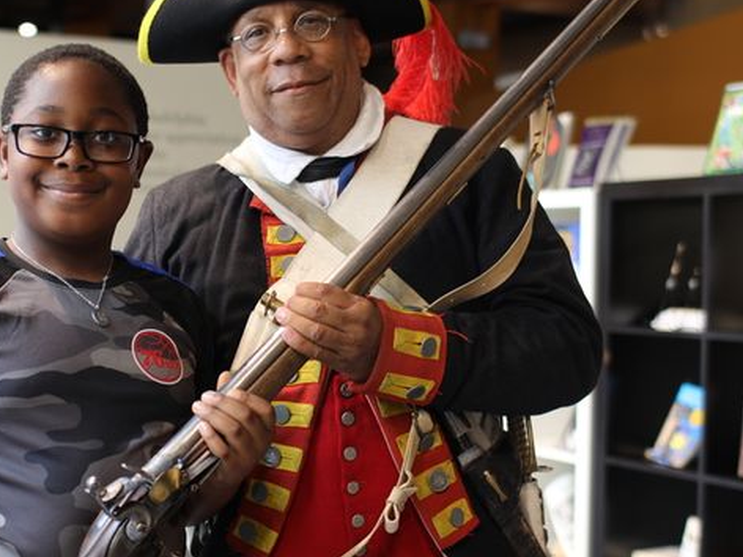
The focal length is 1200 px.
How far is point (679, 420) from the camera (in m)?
3.514
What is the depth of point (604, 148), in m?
3.953
